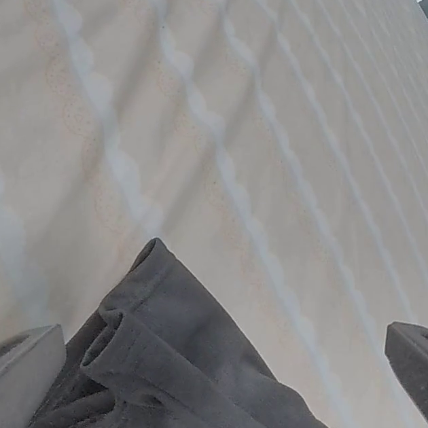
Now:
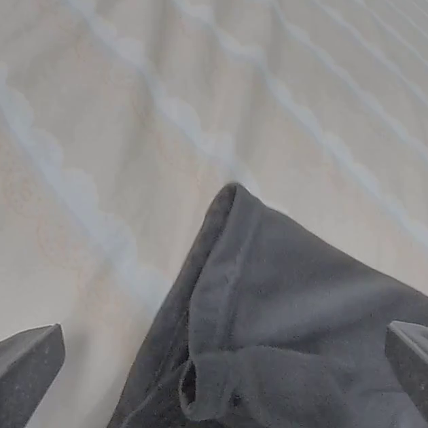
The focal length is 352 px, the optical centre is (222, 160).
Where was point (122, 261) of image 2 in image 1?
[33, 306]
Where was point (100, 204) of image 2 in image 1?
[26, 247]
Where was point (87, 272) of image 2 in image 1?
[0, 309]
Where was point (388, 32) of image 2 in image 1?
[353, 121]
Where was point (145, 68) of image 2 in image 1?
[107, 113]
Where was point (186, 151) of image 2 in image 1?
[118, 212]
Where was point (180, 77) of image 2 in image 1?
[136, 132]
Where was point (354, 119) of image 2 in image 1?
[285, 209]
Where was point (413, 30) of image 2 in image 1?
[377, 122]
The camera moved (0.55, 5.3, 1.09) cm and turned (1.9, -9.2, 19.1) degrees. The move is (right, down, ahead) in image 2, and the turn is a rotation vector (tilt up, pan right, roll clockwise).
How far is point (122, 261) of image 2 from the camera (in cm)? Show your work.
In image 1: (33, 306)
Lens distortion: too large to triangulate
Depth by eye ≈ 14.5 cm
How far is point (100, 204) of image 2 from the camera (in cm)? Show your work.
In image 1: (26, 247)
Lens distortion: too large to triangulate
Depth by eye ≈ 15.5 cm
